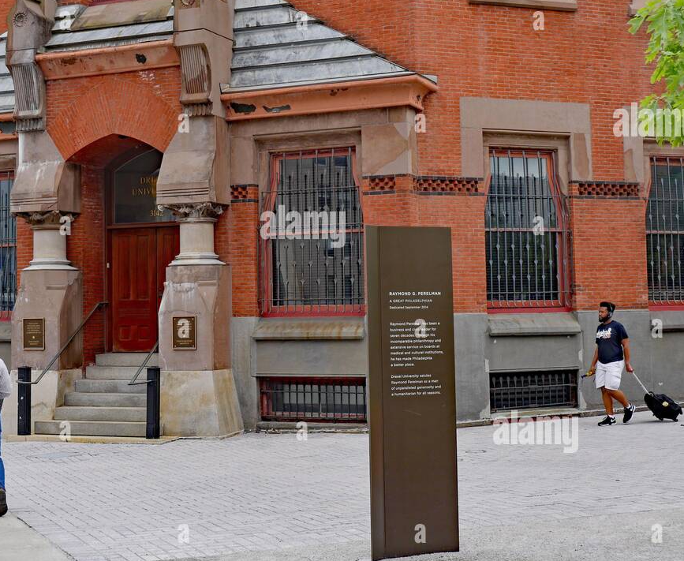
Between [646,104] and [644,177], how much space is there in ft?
26.7

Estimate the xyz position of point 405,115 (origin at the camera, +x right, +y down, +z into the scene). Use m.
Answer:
(0.96, -2.49, 14.67)

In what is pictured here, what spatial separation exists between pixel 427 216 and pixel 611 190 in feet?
11.1

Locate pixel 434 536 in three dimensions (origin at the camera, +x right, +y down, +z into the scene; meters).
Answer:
(0.68, 1.89, 7.24)

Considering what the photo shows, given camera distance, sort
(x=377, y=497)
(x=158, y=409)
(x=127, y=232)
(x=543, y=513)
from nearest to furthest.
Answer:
(x=377, y=497) → (x=543, y=513) → (x=158, y=409) → (x=127, y=232)

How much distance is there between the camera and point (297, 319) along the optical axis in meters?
15.4

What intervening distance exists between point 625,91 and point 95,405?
10141mm

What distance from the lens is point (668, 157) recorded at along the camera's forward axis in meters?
16.8

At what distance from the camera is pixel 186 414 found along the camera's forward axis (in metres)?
14.7

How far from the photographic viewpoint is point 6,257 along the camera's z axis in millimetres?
17574

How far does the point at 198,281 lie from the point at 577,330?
238 inches

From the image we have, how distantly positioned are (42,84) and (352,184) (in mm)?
5569

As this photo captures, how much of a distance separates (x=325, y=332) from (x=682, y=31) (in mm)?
8270

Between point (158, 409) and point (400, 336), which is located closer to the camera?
point (400, 336)

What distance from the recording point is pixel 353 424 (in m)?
15.1

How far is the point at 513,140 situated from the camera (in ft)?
51.6

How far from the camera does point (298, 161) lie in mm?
15641

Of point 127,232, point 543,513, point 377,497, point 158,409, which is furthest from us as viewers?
point 127,232

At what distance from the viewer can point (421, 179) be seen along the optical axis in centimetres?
1486

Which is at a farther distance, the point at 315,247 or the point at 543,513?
the point at 315,247

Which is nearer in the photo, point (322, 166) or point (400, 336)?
point (400, 336)

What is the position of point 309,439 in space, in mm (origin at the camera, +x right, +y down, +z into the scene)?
(-485, 2362, 14496)

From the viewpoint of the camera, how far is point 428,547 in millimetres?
7223
